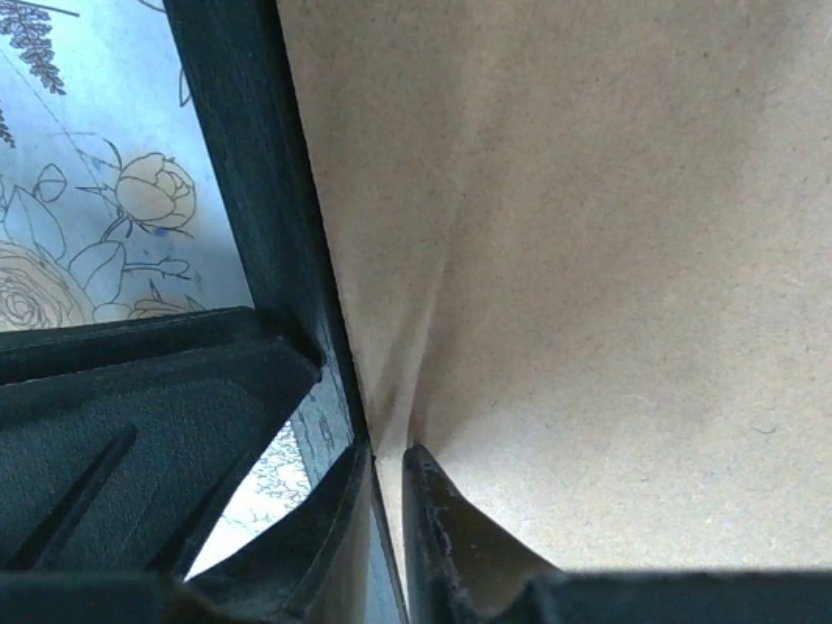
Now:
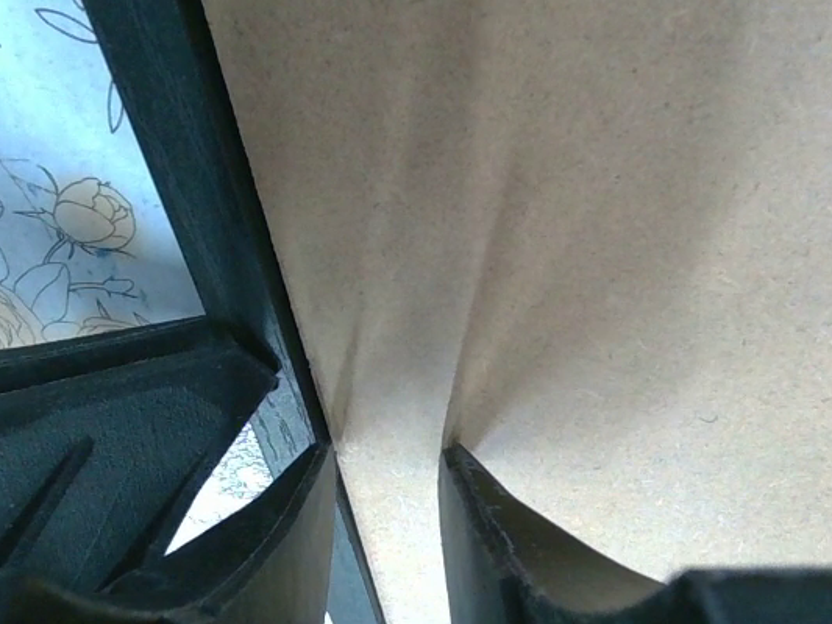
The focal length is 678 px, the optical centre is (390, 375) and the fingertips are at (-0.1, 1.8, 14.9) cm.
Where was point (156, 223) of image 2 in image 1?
[215, 203]
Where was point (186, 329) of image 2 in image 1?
[232, 318]
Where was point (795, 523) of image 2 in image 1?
out of view
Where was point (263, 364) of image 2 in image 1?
[306, 358]
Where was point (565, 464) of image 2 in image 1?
[611, 474]
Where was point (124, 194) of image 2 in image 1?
[187, 170]
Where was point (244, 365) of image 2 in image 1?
[288, 359]
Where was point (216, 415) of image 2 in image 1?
[258, 409]
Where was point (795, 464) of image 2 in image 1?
out of view
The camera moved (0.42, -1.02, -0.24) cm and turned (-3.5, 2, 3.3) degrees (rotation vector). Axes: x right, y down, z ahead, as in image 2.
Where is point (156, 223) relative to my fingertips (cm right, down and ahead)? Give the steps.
Match in image 1: (215, 203)
Lens distortion: small
Corrected for the turn = (215, 203) rotated by (3.5, -2, -3.3) degrees = (175, 168)
Parallax in y = 168 - 223 = -55 px
Pixels from centre = 168 - 375 = -207 px
Depth = (focal length · move down - pixels from centre · move ahead) / parallax = (678 · (-1.02) - (-207) · (-0.24)) / (-55) = (-691.56 - 49.68) / (-55) = -741.24 / (-55) = 13.5 cm
Right of the camera = (x - centre x) · depth / focal length = (156 - 390) · 13.5 / 678 = -4.7 cm
Down from the camera = (y - centre y) · depth / focal length = (223 - 375) · 13.5 / 678 = -3.0 cm
From the fingertips = (right, down, depth) - fingertips = (-4.7, -3.0, 13.5) - (-0.1, 1.8, 14.9) = (-4.6, -4.8, -1.4) cm
If I closed now, would that point be between the fingertips? no
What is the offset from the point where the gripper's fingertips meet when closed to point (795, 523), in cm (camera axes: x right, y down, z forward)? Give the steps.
Match in image 1: out of view, so can't triangulate
Estimated depth ≈ 14.5 cm
Right of the camera = (x - centre x) · depth / focal length = (795 - 390) · 14.5 / 678 = 8.7 cm
Down from the camera = (y - centre y) · depth / focal length = (523 - 375) · 14.5 / 678 = 3.2 cm
From the fingertips = (right, down, depth) - fingertips = (8.7, 3.2, 14.5) - (-0.1, 1.8, 14.9) = (8.8, 1.4, -0.4) cm
If I closed now, would that point be between the fingertips? no
